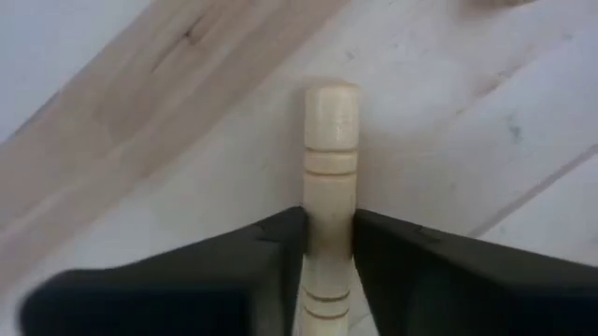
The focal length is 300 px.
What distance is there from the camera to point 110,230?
10.1 cm

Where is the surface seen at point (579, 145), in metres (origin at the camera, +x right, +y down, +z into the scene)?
(0.093, -0.008, 0.100)

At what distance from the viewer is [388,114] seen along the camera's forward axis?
95 millimetres

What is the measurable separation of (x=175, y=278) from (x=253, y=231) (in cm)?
3.1

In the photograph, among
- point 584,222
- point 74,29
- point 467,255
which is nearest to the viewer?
point 467,255

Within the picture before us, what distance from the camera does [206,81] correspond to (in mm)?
90

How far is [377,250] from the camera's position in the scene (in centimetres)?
7.8

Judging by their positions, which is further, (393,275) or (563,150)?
(563,150)

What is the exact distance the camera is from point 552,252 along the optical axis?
11.0cm

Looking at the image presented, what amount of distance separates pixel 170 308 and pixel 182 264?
1.1cm

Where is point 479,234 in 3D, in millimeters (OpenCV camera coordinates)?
(64, 23, 107)

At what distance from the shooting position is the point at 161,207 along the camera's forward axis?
0.10 meters

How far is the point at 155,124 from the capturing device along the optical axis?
93 millimetres

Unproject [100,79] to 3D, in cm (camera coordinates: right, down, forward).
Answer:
(-5.9, -2.7, 8.9)

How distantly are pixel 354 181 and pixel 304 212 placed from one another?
0.02 m

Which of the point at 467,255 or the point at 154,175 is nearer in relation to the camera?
the point at 467,255

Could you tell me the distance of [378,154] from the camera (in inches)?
3.85

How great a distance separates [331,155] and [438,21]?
50mm

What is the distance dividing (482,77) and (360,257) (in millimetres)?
67

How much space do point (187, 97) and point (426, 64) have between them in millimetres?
73

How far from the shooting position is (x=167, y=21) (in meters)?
0.09

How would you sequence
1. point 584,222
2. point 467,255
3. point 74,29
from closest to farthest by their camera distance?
point 467,255 < point 74,29 < point 584,222
